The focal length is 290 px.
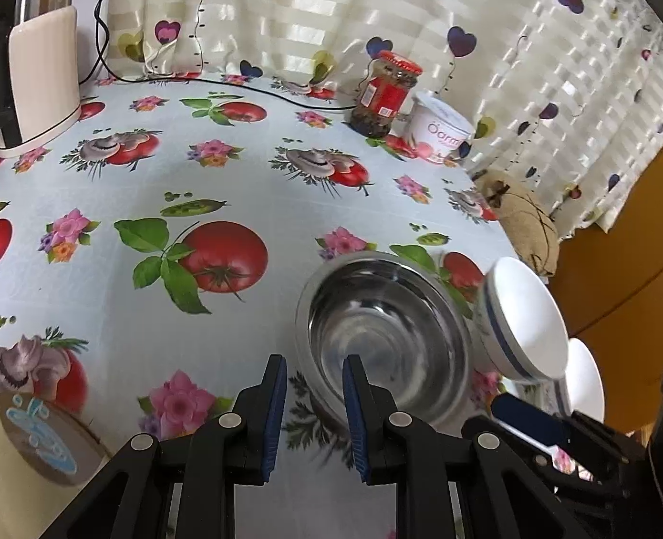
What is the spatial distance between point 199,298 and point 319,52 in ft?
1.51

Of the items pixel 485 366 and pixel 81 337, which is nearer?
pixel 81 337

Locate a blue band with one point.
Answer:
(509, 345)

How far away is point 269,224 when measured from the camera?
24.1 centimetres

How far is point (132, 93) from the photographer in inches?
12.27

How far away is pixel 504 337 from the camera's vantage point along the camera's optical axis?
0.555 ft

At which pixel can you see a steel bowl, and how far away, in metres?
(387,332), 0.217 metres

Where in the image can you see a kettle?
(29, 70)

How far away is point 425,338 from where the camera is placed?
0.689ft

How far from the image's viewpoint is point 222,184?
25.0 centimetres

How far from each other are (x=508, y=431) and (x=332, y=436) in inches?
4.15

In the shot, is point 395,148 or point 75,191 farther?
point 395,148

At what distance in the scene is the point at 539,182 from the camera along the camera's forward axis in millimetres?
725

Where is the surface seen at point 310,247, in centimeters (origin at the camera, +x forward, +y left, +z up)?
(24.2, 1.7, 1.8)

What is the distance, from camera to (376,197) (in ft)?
1.04

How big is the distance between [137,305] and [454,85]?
60.7 centimetres

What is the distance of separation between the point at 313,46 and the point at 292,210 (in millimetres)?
354

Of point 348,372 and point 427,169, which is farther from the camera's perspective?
point 427,169

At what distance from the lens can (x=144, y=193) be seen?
0.21 m

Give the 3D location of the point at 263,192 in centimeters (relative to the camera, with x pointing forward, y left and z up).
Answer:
(26.1, 6.3, 7.2)
